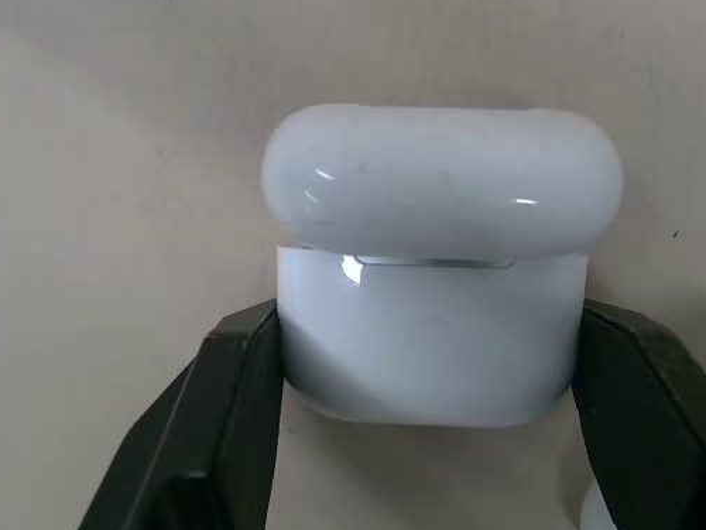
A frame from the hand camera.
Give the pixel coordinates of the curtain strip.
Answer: I don't see the curtain strip anywhere in the frame.
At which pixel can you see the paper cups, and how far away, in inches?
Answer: I don't see any paper cups in this image.
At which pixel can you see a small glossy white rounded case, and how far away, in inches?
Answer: [435, 349], 3.2 inches
